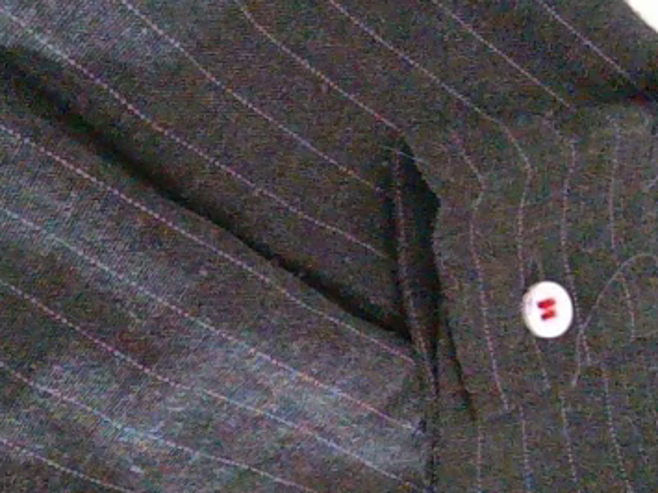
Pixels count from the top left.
- depth check: the spot at pixel (x=54, y=214) beyond the spot at pixel (x=442, y=467)? Yes or no?
= No.
- The spot at pixel (x=121, y=341) vs the spot at pixel (x=545, y=330): is the first one nearer the camera? Yes or no?
= Yes.
- Please give distance of the spot at pixel (x=410, y=115) from the spot at pixel (x=54, y=214). (in metres) Number only.
= 0.070
- i need the depth for the spot at pixel (x=284, y=156)
(in metres) Number only.
= 0.135
- From the spot at pixel (x=121, y=341), how far is the spot at pixel (x=442, y=467)? (in metres) Number only.
= 0.073
- Please compute the straight-line distance between the spot at pixel (x=13, y=43) and the spot at pixel (x=545, y=330). (in metres) Number only.
= 0.118
- quick check: the spot at pixel (x=410, y=115) or the spot at pixel (x=13, y=43) closer to cam?
= spot at pixel (x=13, y=43)
